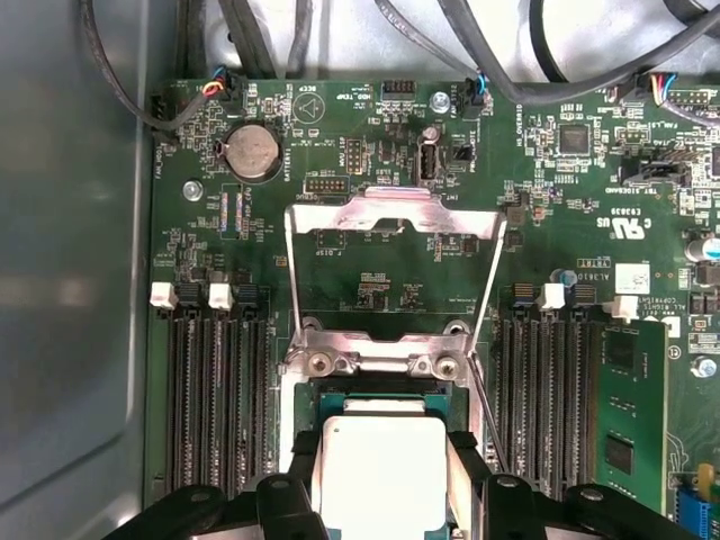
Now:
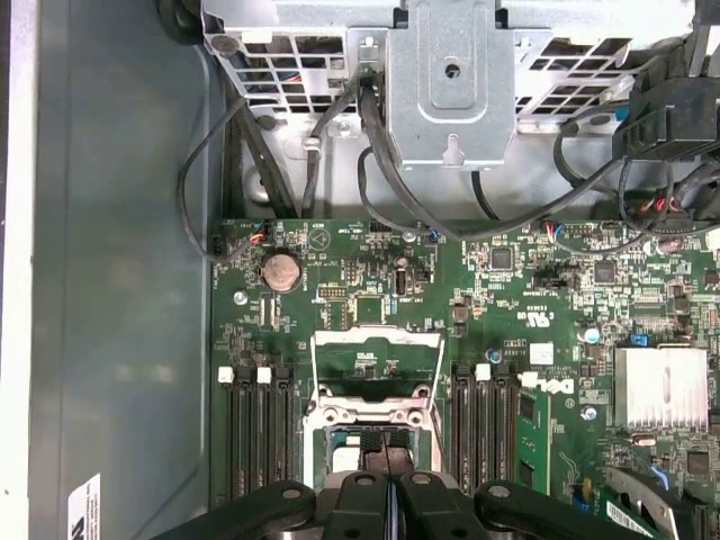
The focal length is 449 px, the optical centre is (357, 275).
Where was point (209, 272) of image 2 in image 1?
[149, 154]
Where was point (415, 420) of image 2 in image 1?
[447, 370]
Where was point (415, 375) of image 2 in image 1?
[447, 307]
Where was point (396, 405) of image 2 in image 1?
[419, 347]
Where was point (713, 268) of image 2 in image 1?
out of view
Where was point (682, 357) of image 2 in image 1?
out of view
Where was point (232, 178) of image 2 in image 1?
[189, 30]
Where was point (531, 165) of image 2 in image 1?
[614, 16]
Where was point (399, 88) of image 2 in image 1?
out of view
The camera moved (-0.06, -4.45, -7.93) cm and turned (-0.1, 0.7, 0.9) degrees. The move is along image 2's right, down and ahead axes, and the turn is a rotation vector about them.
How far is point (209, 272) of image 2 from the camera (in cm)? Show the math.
Match in image 1: (149, 154)
Lens distortion: small
Corrected for the turn = (149, 154) rotated by (0.1, -0.7, -0.9) degrees = (140, 156)
Parallax in y = 156 - 272 = -116 px
Pixels from centre = 156 - 275 = -119 px
Depth = (focal length * move down - pixels from centre * move ahead) / parallax = (449 * (-4.45) - (-119) * (-7.93)) / (-116) = (-1998.05 - 943.67) / (-116) = -2941.72 / (-116) = 25.4 cm
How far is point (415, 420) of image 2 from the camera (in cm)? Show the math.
Match in image 1: (447, 370)
Lens distortion: small
Corrected for the turn = (447, 370) rotated by (0.1, -0.7, -0.9) degrees = (443, 368)
Parallax in y = 368 - 420 = -52 px
Pixels from centre = 368 - 275 = 93 px
Depth = (focal length * move down - pixels from centre * move ahead) / parallax = (449 * (-4.45) - 93 * (-7.93)) / (-52) = (-1998.05 - (-737.49)) / (-52) = -1260.56 / (-52) = 24.2 cm
